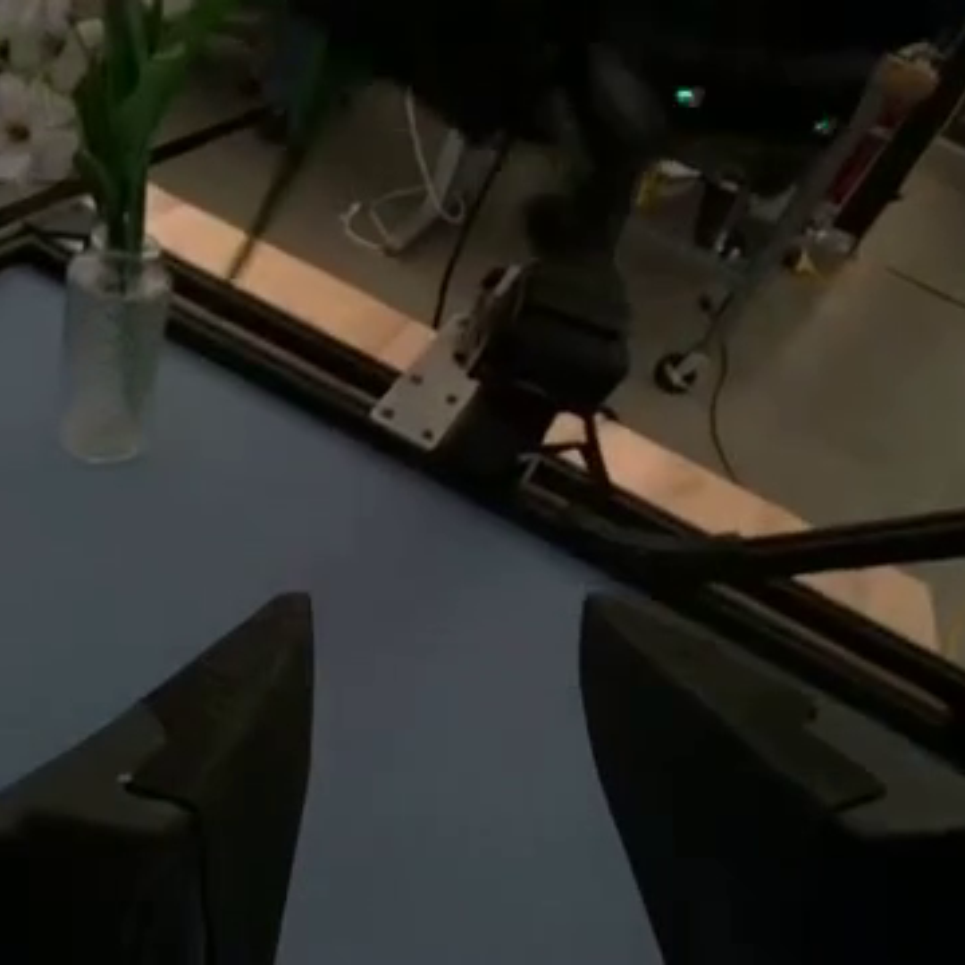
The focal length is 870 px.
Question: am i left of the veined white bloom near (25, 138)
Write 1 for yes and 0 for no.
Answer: 0

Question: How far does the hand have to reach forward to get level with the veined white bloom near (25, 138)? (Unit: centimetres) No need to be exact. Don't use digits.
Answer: twenty-three centimetres

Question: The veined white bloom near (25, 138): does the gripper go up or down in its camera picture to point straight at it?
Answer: up

